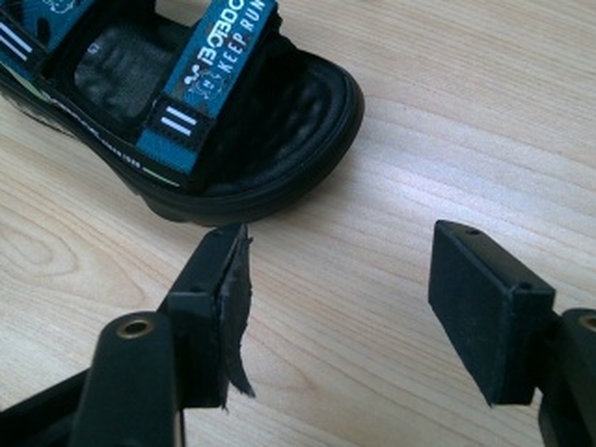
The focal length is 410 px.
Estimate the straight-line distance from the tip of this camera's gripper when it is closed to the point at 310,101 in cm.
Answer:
6.8

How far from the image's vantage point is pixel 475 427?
148 millimetres

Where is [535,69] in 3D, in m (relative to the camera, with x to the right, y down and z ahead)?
(0.110, -0.071, 0.184)

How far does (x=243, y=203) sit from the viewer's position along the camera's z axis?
151 millimetres

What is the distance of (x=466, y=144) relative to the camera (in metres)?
0.178

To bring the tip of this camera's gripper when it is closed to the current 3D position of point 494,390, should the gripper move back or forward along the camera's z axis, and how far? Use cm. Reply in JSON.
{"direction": "back", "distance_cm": 3.7}

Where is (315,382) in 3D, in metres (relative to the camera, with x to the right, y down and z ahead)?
(0.007, 0.063, 0.159)

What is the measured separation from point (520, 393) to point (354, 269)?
0.096m

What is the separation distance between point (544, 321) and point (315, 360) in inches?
4.12

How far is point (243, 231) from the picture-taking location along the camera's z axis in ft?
0.328

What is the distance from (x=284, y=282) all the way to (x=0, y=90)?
0.155m

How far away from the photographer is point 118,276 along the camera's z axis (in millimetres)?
179

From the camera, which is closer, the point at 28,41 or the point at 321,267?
the point at 28,41

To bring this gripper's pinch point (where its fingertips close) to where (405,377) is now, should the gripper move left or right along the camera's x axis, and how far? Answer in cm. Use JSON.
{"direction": "right", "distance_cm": 3.0}

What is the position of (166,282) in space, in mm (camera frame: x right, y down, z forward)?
(-56, 25, 176)

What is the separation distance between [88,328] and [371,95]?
0.535 ft

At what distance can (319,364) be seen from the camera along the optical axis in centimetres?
16.0

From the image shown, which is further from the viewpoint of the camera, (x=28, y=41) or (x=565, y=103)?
(x=565, y=103)

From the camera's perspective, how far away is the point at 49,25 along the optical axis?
12.0cm

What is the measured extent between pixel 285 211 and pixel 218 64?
69 mm

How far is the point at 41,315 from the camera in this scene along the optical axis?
0.584 ft

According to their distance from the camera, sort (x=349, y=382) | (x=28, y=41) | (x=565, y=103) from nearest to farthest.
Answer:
(x=28, y=41) < (x=349, y=382) < (x=565, y=103)

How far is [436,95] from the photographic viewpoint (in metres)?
0.186

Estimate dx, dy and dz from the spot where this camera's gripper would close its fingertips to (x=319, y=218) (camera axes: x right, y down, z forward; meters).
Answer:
(-0.002, -0.008, 0.064)

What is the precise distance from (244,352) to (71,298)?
8.1cm

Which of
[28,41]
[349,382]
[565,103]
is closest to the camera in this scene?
[28,41]
